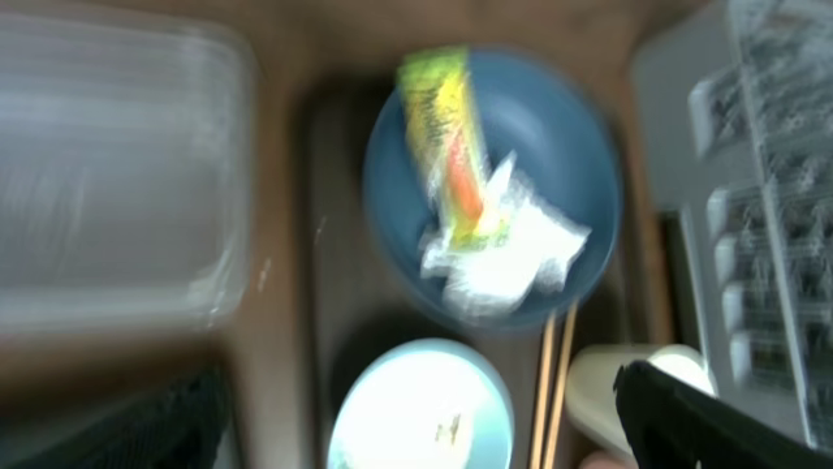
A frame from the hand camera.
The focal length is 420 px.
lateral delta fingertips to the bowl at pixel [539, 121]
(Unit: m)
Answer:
right by 0.095 m
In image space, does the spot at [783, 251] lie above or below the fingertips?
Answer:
above
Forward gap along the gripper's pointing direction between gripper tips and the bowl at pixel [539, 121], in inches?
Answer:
10.8 in
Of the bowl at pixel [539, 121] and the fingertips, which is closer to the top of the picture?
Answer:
the bowl at pixel [539, 121]
